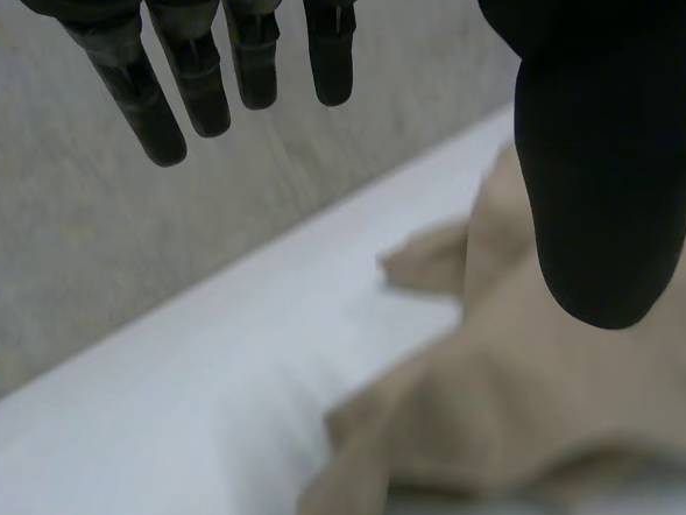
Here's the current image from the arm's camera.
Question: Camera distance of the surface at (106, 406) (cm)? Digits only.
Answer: 46.8

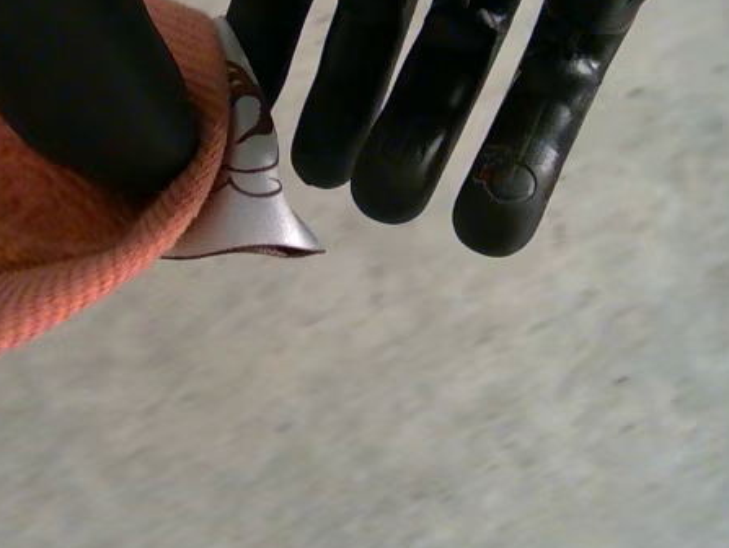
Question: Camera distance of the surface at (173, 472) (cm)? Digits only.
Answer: 52.9

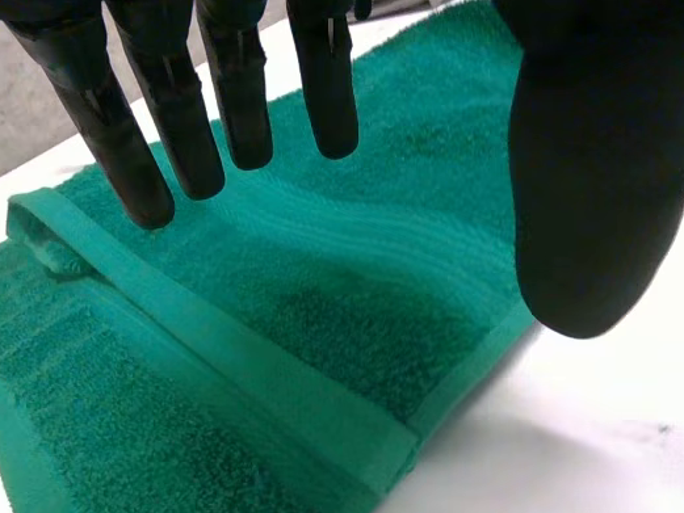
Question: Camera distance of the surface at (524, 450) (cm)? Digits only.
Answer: 16.7

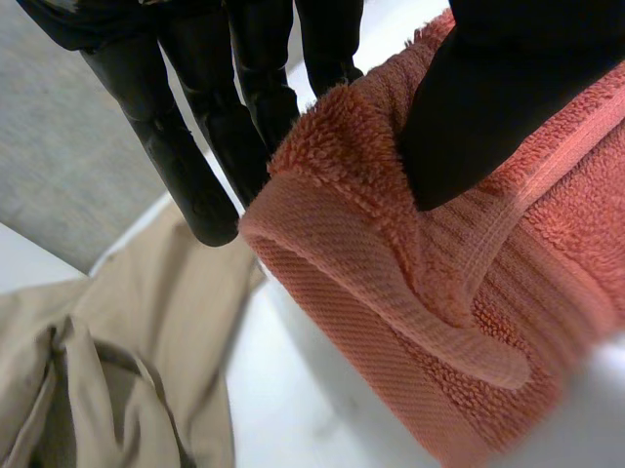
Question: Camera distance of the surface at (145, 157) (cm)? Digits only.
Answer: 63.3

